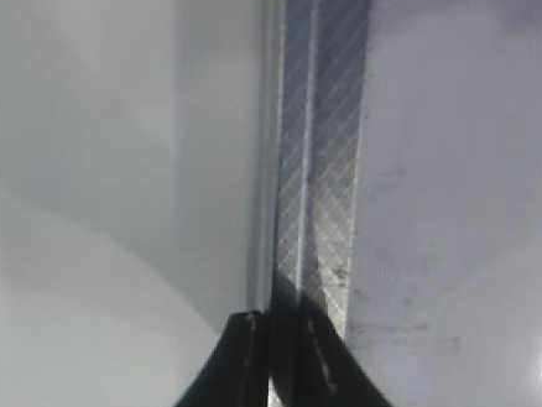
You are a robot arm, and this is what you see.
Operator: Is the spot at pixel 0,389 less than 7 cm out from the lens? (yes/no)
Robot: no
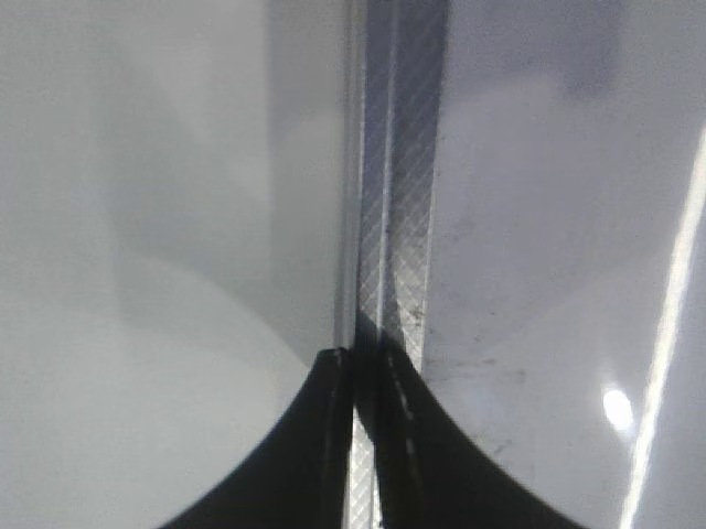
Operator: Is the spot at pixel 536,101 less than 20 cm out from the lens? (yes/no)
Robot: yes
